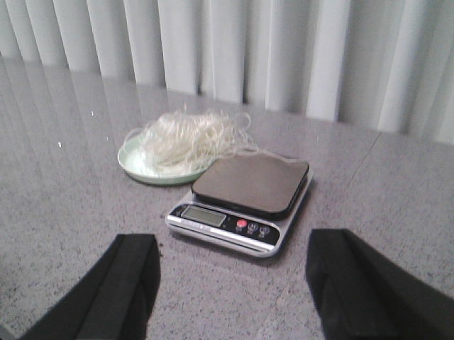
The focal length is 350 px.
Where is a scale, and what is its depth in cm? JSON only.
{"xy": [241, 213], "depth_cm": 44.0}
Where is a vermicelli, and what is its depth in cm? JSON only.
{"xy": [186, 138], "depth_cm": 54.4}
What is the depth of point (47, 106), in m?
0.854
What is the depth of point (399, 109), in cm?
68.2
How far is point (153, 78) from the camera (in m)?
1.015
